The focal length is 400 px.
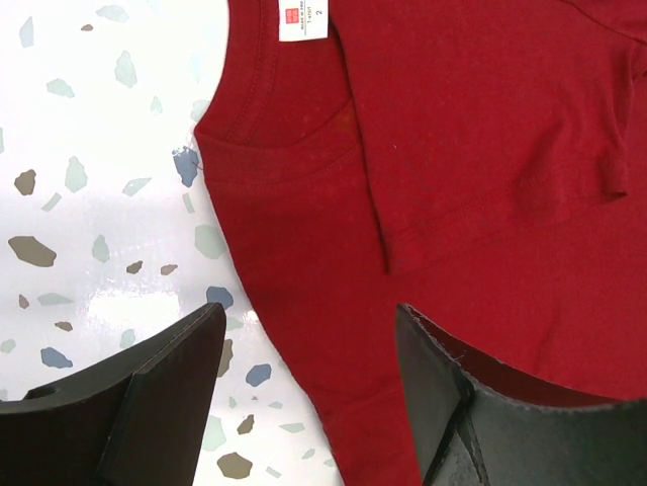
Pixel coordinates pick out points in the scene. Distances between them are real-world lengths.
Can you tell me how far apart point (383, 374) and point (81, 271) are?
17.9 centimetres

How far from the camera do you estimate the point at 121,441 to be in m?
0.07

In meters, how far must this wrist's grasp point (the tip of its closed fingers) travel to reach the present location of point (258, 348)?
0.09

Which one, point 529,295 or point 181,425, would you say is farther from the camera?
point 529,295

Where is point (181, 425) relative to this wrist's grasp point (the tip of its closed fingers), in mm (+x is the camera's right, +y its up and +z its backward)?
(-31, -23, 45)

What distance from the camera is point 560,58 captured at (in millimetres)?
246

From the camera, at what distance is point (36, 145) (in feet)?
0.61

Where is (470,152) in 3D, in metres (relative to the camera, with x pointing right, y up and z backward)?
(0.085, 0.057, -0.238)

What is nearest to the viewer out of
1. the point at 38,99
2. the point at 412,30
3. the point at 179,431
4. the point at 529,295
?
the point at 179,431

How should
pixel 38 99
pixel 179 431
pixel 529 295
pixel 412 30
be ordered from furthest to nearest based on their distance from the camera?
1. pixel 529 295
2. pixel 412 30
3. pixel 38 99
4. pixel 179 431

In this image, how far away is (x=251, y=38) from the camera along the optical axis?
201 millimetres

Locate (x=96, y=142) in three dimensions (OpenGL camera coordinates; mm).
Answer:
(-115, 51, -191)

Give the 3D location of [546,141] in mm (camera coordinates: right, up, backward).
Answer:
(138, 67, -250)

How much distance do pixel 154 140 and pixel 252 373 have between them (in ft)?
0.45

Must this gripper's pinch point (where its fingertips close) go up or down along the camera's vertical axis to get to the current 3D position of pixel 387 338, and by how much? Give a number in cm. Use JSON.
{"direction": "down", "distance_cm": 3.3}

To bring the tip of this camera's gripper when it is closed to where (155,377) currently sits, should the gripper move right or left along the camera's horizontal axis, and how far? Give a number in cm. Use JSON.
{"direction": "left", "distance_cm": 3.1}

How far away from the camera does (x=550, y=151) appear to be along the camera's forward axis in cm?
25.1

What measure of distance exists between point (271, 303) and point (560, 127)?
8.41 inches

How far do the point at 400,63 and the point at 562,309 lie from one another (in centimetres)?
20.1

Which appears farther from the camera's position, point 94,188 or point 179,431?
point 94,188

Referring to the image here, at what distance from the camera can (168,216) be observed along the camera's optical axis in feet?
0.67

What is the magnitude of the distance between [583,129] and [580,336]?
146mm

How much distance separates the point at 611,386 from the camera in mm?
299

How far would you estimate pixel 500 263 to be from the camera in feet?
0.84

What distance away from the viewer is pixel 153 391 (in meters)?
0.09

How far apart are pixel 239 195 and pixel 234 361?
0.306ft

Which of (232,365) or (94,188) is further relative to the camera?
(232,365)
